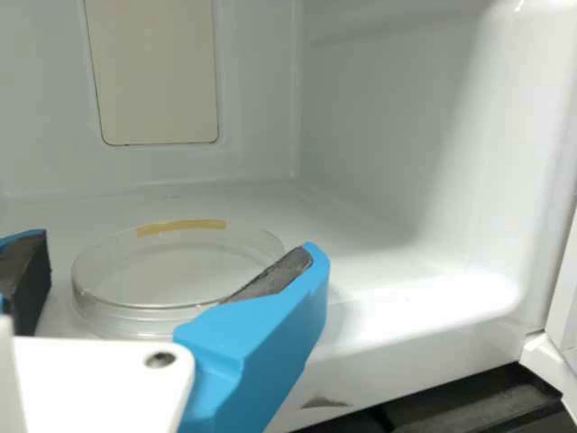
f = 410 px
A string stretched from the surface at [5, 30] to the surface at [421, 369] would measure 388 mm.
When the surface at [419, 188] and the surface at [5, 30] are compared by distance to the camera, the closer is the surface at [419, 188].
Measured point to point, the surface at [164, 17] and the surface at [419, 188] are 258 mm apart.
